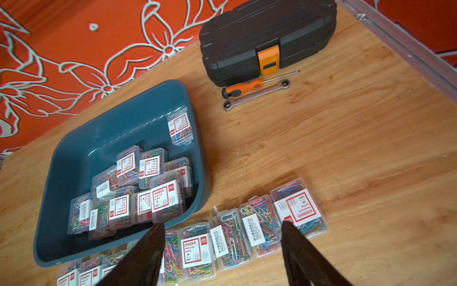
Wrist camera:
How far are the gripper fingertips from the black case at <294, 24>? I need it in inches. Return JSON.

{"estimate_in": 12.4}

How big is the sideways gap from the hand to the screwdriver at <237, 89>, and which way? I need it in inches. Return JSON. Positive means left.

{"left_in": -1.0}

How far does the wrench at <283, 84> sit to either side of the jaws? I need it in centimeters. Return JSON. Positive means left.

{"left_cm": -11.4}

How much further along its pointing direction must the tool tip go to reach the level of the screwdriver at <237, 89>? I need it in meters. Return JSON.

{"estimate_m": 0.267}

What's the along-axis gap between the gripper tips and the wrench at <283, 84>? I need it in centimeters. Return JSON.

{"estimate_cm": 26.4}

